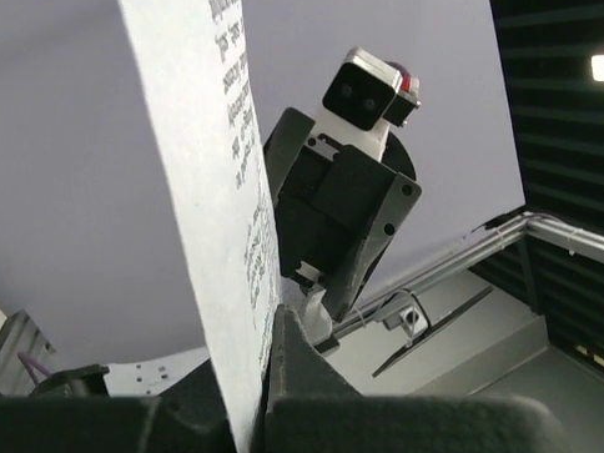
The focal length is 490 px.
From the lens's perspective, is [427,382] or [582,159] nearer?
[582,159]

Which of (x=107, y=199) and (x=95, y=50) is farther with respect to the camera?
(x=107, y=199)

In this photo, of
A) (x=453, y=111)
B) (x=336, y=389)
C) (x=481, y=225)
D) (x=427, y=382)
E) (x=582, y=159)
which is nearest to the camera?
(x=336, y=389)

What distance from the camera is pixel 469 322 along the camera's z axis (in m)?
3.609

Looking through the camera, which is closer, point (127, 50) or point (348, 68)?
point (348, 68)

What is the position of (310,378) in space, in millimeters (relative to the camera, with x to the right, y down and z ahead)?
(1, 27, 86)

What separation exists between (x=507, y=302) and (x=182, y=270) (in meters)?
3.404

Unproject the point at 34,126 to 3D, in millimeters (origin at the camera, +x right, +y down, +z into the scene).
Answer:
(-389, -145, 710)

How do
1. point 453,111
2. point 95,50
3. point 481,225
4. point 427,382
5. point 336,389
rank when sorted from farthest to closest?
point 427,382
point 481,225
point 453,111
point 95,50
point 336,389

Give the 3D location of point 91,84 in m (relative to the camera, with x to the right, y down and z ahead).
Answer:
(-0.308, -0.208, 0.720)

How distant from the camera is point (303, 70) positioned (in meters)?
0.797

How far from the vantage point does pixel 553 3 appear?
245.8cm

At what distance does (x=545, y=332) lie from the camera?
3555 millimetres

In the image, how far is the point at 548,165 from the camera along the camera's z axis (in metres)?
2.985

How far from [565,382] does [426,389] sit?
0.972 metres

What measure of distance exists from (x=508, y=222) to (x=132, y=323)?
0.768 metres

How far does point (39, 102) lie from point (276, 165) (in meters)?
0.556

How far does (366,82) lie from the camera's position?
32.7cm

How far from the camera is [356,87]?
0.331 metres

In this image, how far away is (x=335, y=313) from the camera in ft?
0.850

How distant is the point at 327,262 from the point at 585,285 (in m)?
3.386

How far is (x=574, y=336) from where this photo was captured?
11.316 ft

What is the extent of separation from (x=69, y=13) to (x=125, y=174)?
235 mm
